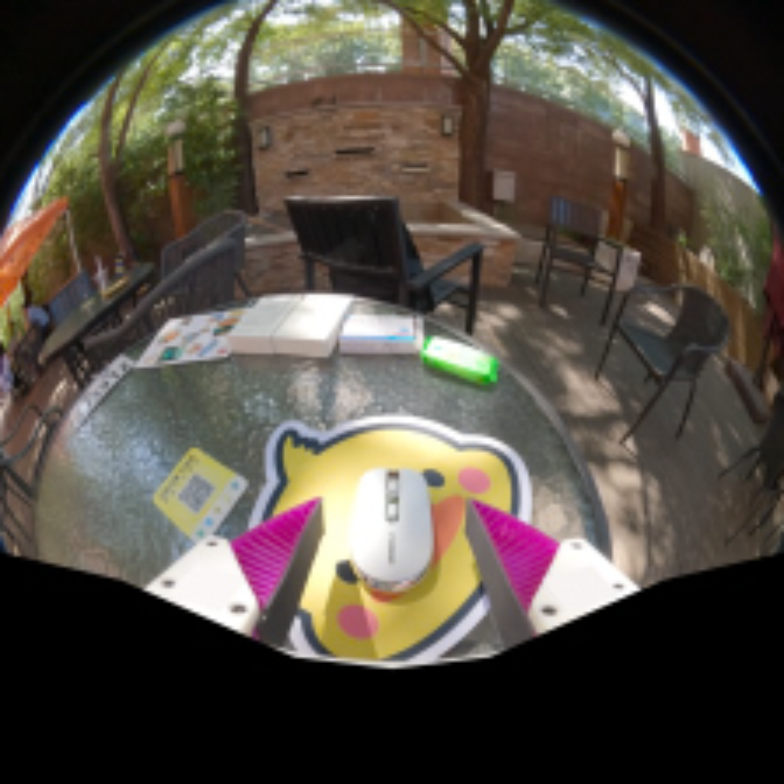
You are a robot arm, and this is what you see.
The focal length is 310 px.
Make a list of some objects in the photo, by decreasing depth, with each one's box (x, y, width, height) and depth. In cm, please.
- black outdoor chair: [536, 196, 87, 126]; 188.1 cm
- black outdoor chair: [284, 196, 199, 136]; 81.2 cm
- black outdoor chair: [84, 238, 158, 136]; 67.4 cm
- colorful sticker sheet: [136, 308, 106, 60]; 42.3 cm
- open white book: [228, 294, 126, 63]; 39.0 cm
- white box: [273, 294, 81, 63]; 38.6 cm
- white box: [228, 294, 73, 60]; 38.5 cm
- white box: [340, 315, 84, 39]; 38.2 cm
- bright green case: [420, 336, 80, 49]; 35.7 cm
- yellow QR code card: [154, 448, 94, 91]; 22.8 cm
- white computer mouse: [350, 469, 84, 123]; 19.0 cm
- yellow cartoon mouse pad: [252, 416, 280, 246]; 16.3 cm

